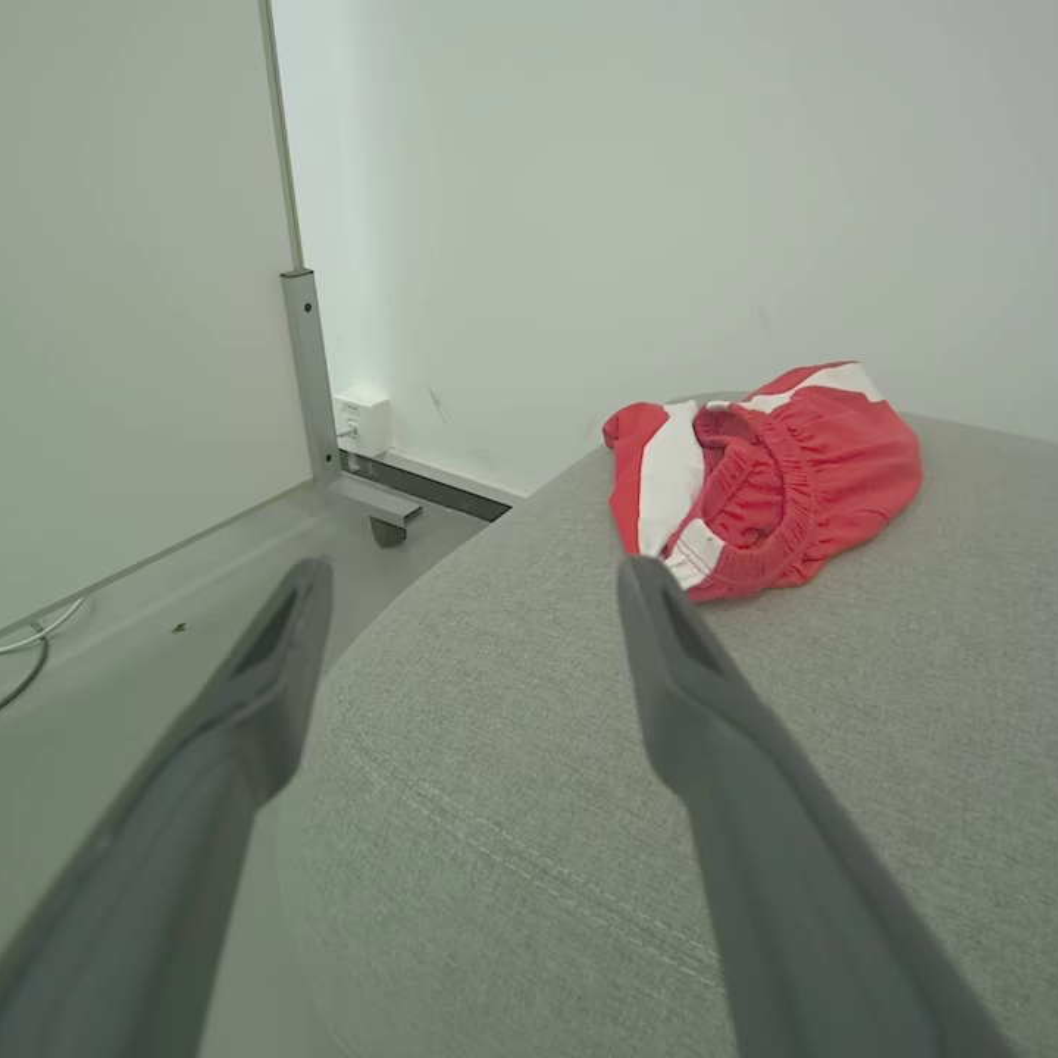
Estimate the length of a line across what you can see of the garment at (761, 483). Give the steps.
True span ≈ 18.5 cm
Edges: (614, 516), (919, 450)
Span in the image = √((919 - 614)² + (516 - 450)²) = 312 px
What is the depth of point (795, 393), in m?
0.455
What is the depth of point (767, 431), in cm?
40.9
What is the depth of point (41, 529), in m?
0.767
